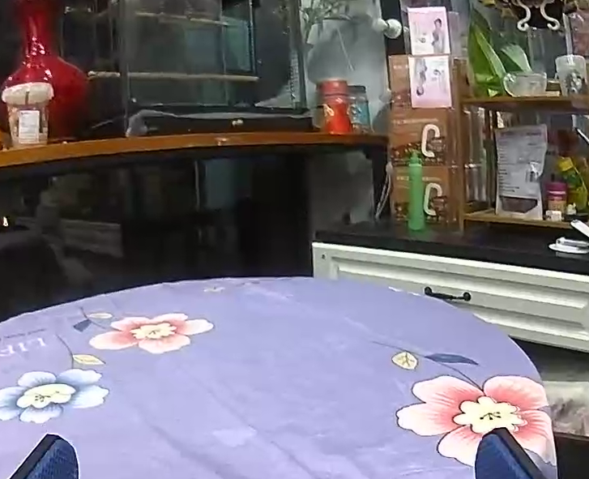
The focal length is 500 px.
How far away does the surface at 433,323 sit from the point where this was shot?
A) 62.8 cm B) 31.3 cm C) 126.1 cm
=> A
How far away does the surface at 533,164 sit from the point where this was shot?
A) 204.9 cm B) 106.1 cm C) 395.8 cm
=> B
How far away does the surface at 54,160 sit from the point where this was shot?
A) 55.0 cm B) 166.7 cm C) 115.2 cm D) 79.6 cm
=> D
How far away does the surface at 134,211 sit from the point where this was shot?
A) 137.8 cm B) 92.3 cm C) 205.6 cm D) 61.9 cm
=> C
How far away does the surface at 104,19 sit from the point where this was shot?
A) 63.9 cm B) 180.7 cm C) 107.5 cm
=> C
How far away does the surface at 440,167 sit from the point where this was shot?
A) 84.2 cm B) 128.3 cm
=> B
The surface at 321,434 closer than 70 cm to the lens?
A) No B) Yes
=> B
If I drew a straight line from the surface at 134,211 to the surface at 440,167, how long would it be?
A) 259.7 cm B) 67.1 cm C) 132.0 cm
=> C
